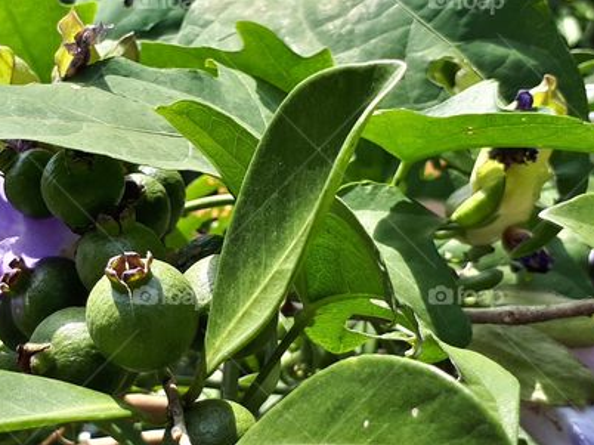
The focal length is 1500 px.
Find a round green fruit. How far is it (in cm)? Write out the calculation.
Location: (142, 312)
Edge pixels: (121, 255), (161, 367)
Size in pixels = √((161 - 121)² + (367 - 255)²) = 119 px
True size ≈ 2.5 cm
Depth = focal length × true size / size in pixels = 1500 × 2.5 / 119 = 31.5 cm
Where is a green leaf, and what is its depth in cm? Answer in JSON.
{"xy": [18, 121], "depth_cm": 34.1}
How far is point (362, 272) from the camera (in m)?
0.35
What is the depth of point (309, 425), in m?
0.29
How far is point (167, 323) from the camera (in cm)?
31.7
